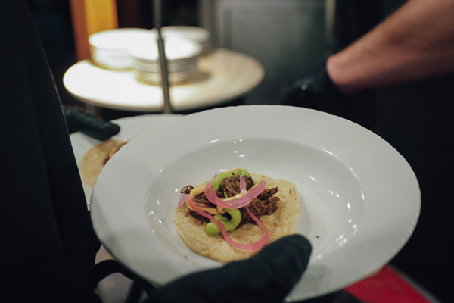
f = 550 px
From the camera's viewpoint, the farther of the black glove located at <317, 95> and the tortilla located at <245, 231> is the black glove.
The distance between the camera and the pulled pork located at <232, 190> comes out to 496 mm.
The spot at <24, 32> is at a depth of 383 mm.
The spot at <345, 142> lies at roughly 501 mm from the camera.
